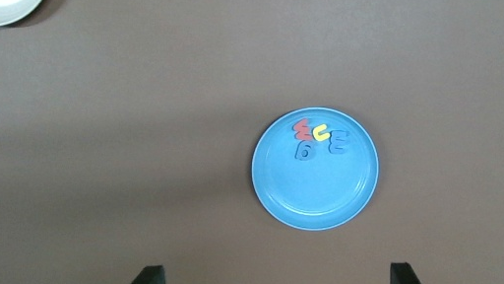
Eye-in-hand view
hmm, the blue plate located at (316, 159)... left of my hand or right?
right
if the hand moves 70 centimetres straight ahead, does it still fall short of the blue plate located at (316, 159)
no
